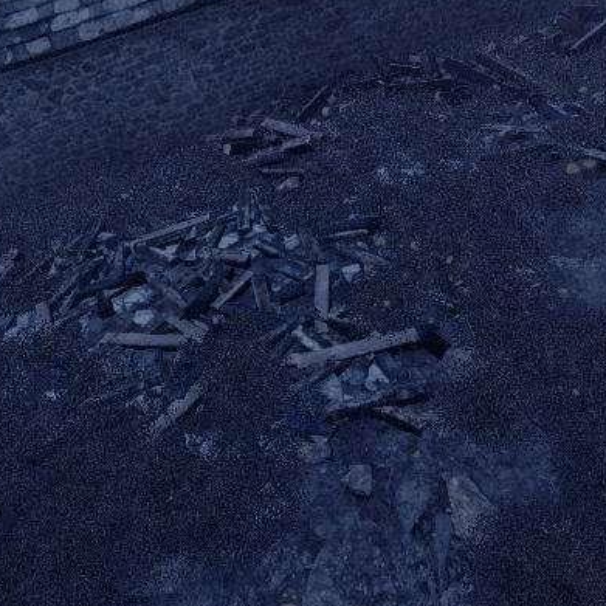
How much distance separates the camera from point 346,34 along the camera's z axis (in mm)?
10965

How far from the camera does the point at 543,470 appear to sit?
4635 millimetres

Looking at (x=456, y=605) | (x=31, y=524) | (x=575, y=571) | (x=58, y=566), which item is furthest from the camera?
(x=31, y=524)

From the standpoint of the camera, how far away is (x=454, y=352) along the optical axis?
5.70 meters

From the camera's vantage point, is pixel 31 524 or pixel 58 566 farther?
pixel 31 524

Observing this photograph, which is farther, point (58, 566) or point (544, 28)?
point (544, 28)

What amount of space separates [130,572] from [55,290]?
197 inches

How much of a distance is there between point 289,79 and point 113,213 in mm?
5035

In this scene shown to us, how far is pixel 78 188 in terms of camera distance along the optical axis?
10045 mm

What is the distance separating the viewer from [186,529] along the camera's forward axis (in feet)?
15.9

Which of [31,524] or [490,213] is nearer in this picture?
[31,524]

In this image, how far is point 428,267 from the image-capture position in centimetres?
632

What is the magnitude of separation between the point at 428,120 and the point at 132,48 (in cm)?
610

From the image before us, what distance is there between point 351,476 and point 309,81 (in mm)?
9451

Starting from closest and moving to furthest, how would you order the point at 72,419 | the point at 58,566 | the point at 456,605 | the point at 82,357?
the point at 456,605
the point at 58,566
the point at 72,419
the point at 82,357

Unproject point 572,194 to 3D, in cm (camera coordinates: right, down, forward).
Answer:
(374, -152, 685)

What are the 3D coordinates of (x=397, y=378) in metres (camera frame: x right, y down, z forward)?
(1.05, 0.83, 5.58)

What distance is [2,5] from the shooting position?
30.5 feet

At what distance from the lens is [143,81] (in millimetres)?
10268

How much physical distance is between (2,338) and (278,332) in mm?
4331

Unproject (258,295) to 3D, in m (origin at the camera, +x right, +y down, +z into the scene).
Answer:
(-0.64, -0.12, 7.02)

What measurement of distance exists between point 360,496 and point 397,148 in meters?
6.48

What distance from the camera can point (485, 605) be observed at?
3894mm
